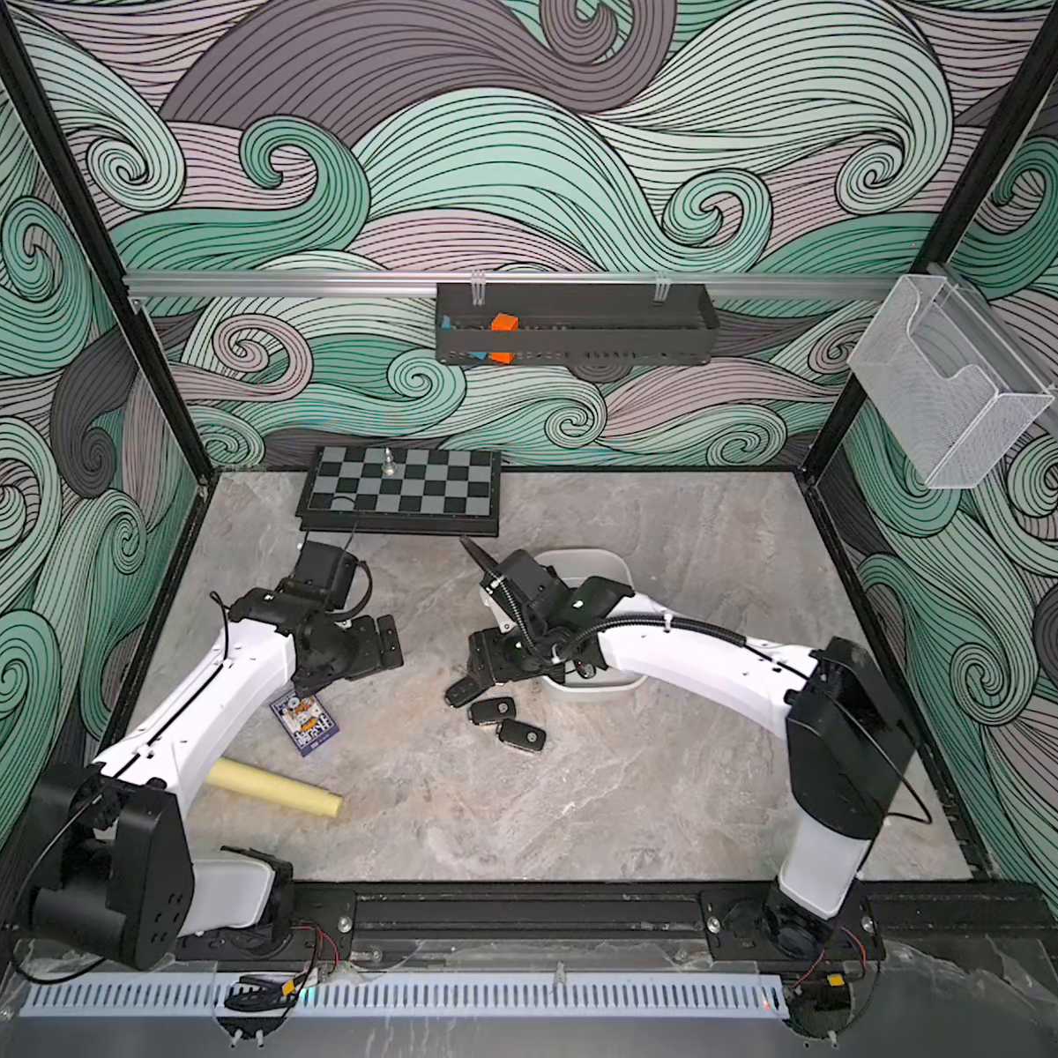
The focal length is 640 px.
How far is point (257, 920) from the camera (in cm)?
63.2
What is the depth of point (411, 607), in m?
1.04
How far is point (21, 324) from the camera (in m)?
0.79
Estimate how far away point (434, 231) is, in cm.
93.0
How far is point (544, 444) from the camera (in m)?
1.23
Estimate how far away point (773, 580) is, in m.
1.08
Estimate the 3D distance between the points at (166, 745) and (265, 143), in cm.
76.1
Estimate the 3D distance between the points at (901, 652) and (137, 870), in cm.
108.6
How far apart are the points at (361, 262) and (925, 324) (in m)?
0.83
